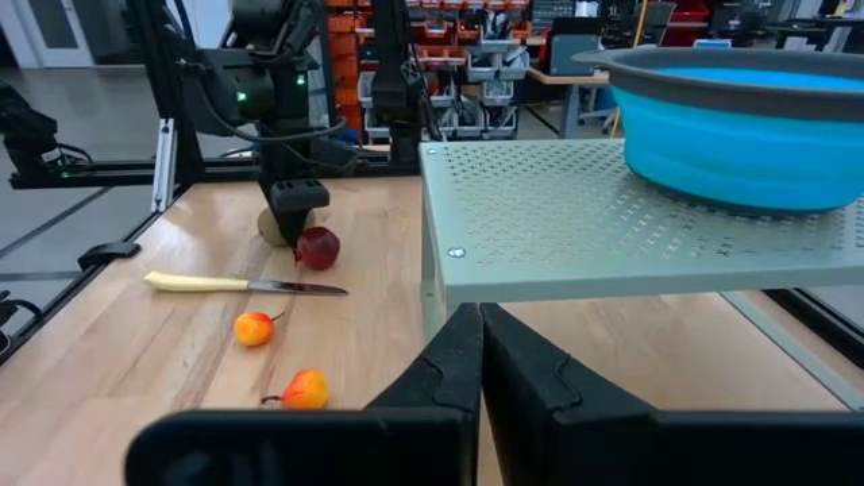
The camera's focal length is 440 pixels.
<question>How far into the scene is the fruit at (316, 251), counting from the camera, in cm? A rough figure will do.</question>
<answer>about 48cm</answer>
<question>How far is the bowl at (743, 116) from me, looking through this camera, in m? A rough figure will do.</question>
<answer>about 0.22m</answer>
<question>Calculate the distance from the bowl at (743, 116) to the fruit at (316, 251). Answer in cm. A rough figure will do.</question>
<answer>about 39cm</answer>
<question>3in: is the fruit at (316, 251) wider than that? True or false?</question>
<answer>false</answer>
